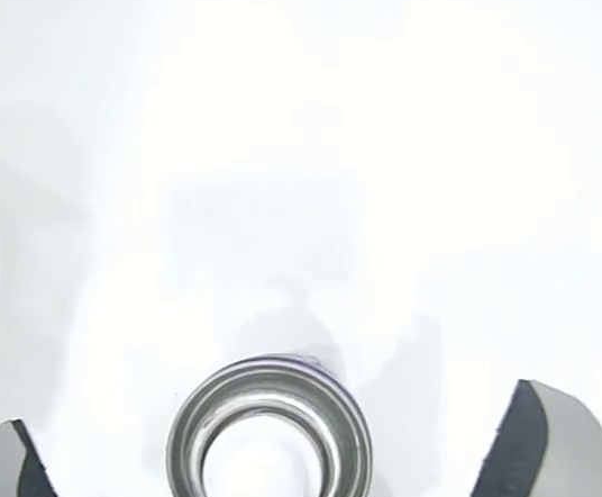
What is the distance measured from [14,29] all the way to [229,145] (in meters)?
0.095

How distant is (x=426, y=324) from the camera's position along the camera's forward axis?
0.649ft

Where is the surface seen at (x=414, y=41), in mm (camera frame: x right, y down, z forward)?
(39, -71, 210)

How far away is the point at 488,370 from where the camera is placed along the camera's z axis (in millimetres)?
194

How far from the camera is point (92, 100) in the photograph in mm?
215

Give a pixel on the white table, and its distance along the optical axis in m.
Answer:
(282, 66), 0.211 m

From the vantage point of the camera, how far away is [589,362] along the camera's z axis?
0.632ft

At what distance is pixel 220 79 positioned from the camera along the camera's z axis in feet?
0.696

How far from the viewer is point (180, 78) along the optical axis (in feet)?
0.700

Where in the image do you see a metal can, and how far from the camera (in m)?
(270,494), 0.191 m

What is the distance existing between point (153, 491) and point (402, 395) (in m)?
0.104

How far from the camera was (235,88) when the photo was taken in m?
0.212

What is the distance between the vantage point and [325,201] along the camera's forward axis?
0.671 ft

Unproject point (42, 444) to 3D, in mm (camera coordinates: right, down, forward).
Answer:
(-104, 77, 201)

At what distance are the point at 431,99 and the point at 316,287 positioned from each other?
7.8 centimetres

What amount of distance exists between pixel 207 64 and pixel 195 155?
3.3 cm
